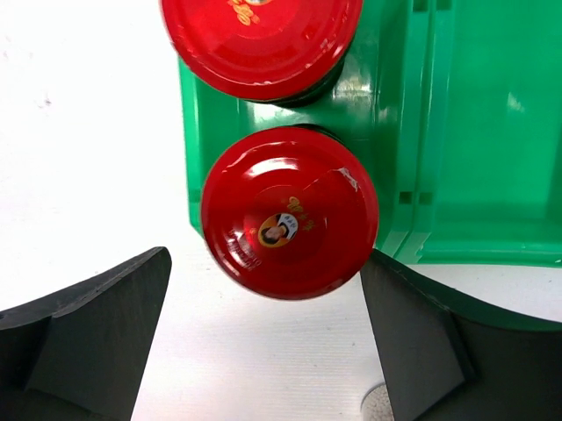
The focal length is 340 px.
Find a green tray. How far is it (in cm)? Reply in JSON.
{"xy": [443, 101], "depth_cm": 16.0}
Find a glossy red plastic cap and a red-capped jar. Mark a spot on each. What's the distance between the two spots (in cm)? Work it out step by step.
Glossy red plastic cap: at (290, 206), depth ≈ 12.2 cm
Red-capped jar: at (272, 52), depth ≈ 11.0 cm
Gap in the image plane ≈ 5.0 cm
Depth gap = 12.2 − 11.0 = 1.2 cm
Straight-line distance = √(gap in the image plane² + depth gap²) = √(5.0² + 1.2²) = 5.1 cm
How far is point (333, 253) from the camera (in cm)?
12.5
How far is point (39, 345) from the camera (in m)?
0.069
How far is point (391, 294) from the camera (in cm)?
11.3
